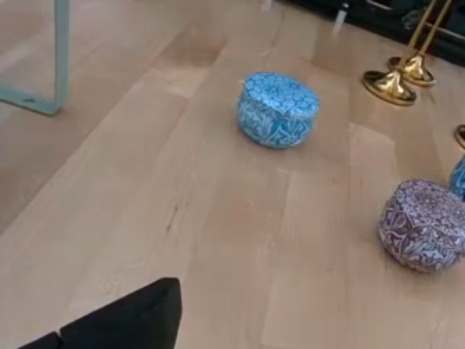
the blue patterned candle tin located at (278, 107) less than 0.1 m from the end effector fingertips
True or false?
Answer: false
